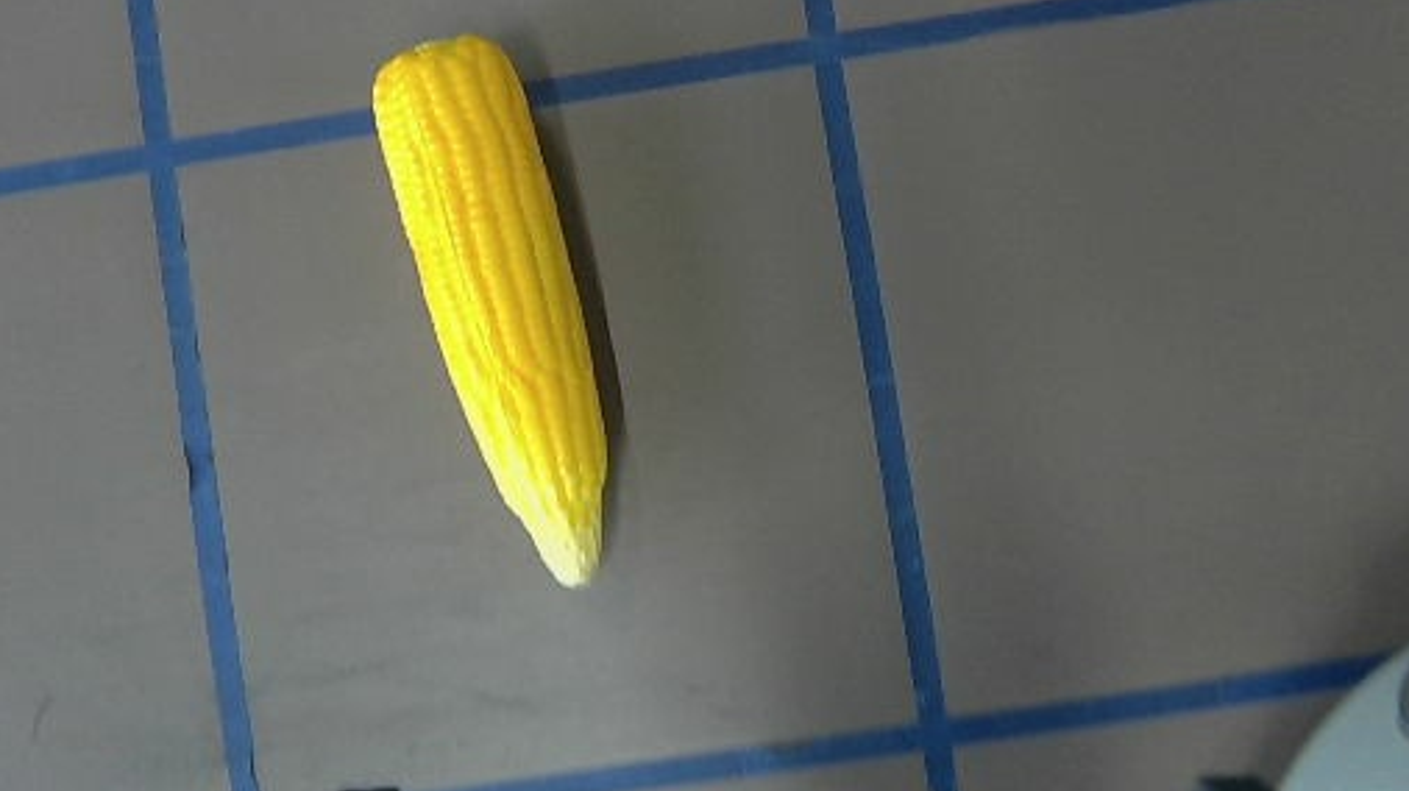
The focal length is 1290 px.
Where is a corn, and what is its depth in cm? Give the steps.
Location: (452, 115)
Edges: (431, 42), (580, 582)
Size in pixels = √((580 - 431)² + (582 - 42)²) = 560 px
Actual size ≈ 18.5 cm
Distance = focal length × actual size / size in pixels = 1290 × 18.5 / 560 = 42.6 cm
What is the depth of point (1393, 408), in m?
0.443
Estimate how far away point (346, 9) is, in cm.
46.2
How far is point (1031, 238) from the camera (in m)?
0.450
